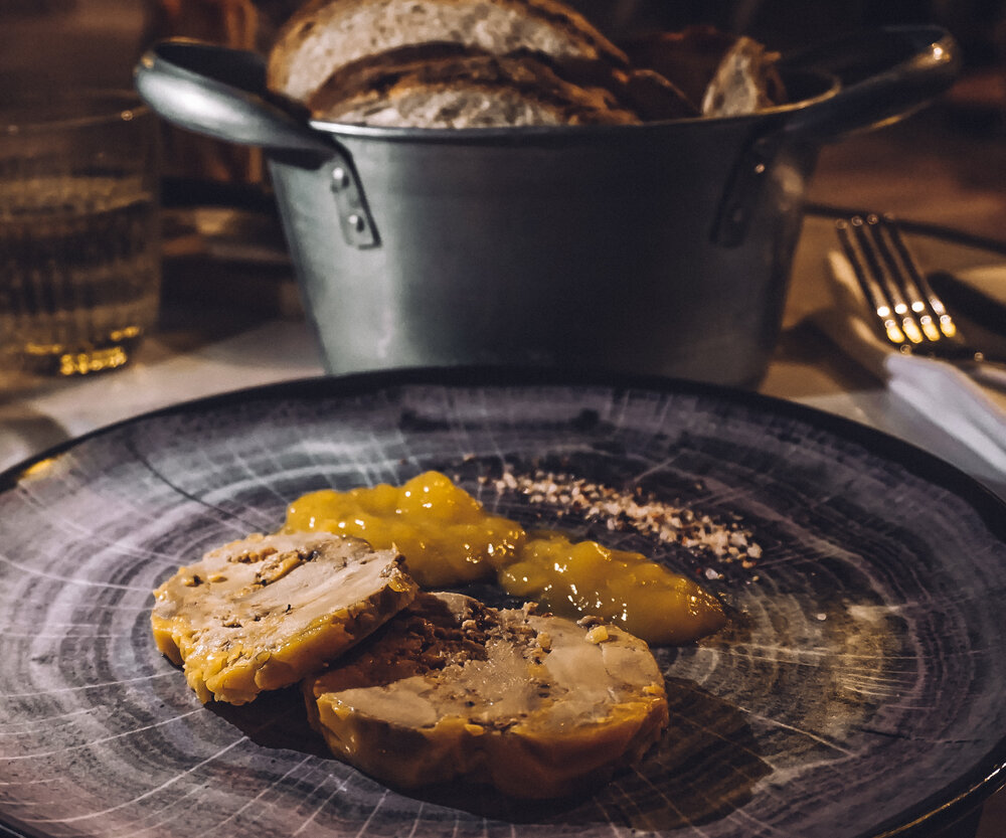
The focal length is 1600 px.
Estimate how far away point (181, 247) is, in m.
0.585
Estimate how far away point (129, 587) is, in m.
0.364
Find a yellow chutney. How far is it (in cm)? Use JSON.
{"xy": [513, 556], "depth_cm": 37.5}
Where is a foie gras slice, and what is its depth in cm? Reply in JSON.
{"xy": [491, 699], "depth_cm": 32.4}
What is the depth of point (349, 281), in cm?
43.3
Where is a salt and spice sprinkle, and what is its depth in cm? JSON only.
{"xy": [637, 516], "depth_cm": 39.2}
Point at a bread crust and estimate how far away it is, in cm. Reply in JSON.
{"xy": [462, 92], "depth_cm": 40.8}
